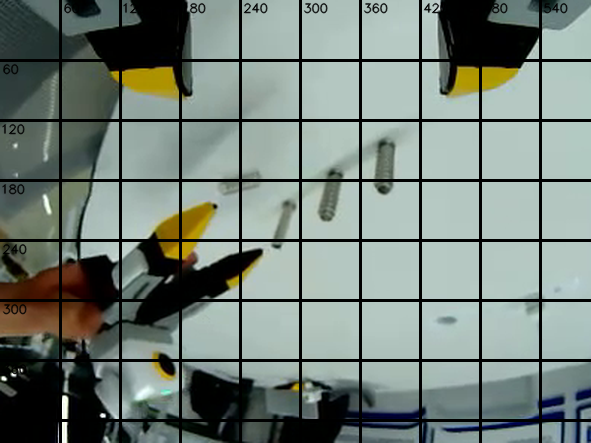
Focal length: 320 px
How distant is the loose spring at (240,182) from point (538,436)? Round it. 214 centimetres
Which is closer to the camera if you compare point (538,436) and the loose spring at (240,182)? the loose spring at (240,182)
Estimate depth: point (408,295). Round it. 46 centimetres
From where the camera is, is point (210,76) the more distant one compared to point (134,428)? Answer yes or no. no
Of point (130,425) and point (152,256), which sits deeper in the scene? point (130,425)
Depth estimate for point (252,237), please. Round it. 43 centimetres
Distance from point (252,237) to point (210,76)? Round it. 23 centimetres
